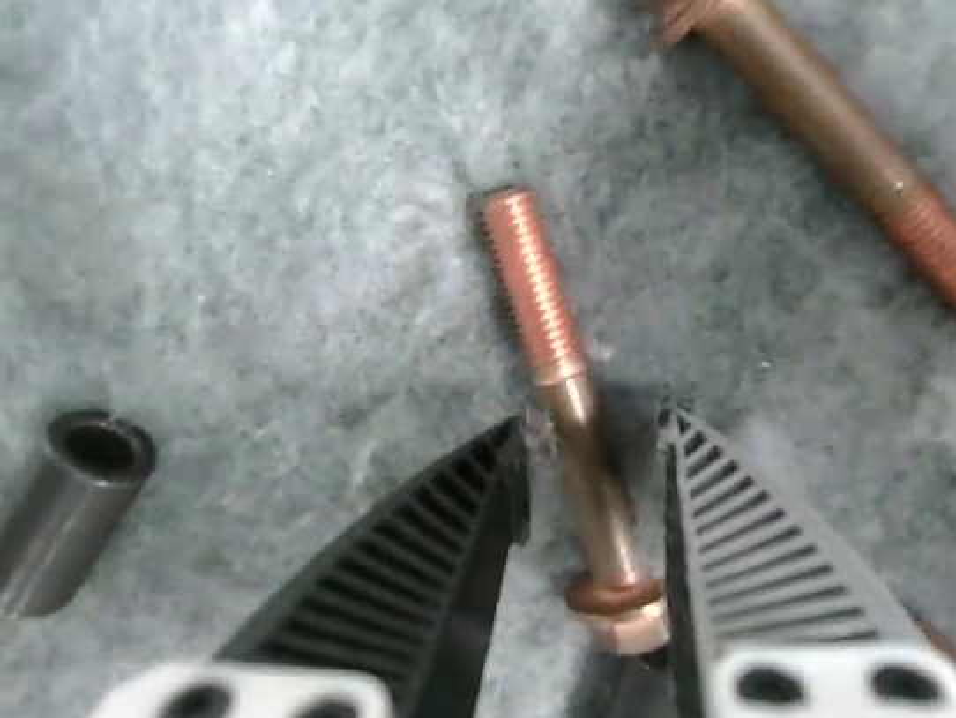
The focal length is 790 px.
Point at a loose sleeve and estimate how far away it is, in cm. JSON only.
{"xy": [73, 503], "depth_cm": 13.6}
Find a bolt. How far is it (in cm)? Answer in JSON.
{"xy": [549, 325], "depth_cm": 12.6}
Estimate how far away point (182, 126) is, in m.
0.136
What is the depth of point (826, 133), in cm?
11.7
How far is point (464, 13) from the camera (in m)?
0.128
